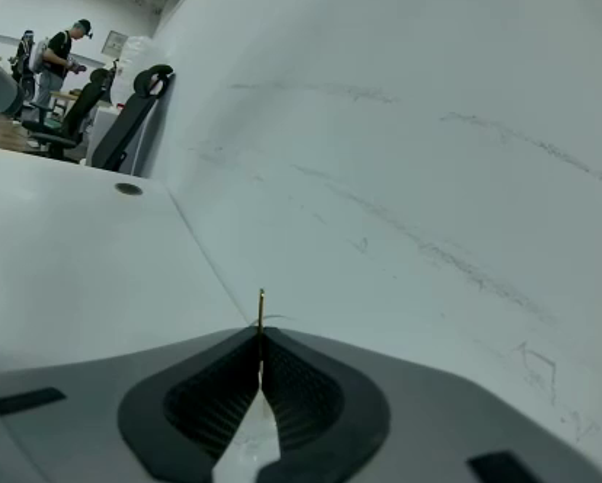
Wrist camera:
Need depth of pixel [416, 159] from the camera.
176 mm
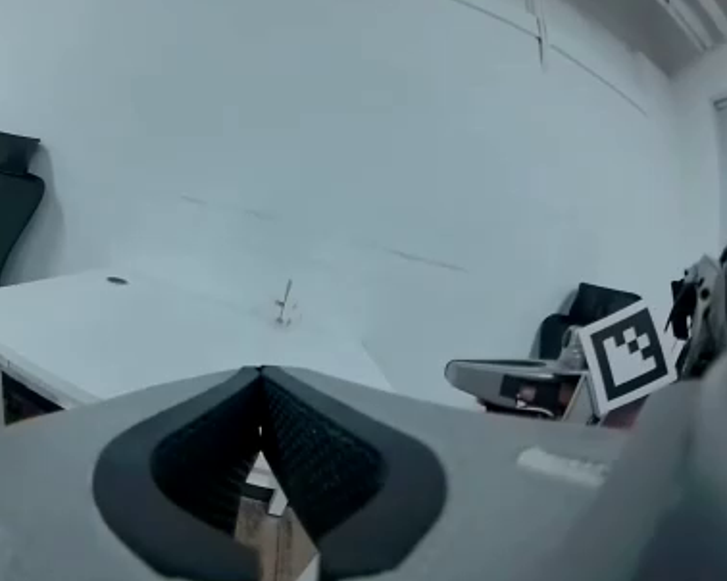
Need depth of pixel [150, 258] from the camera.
795 mm
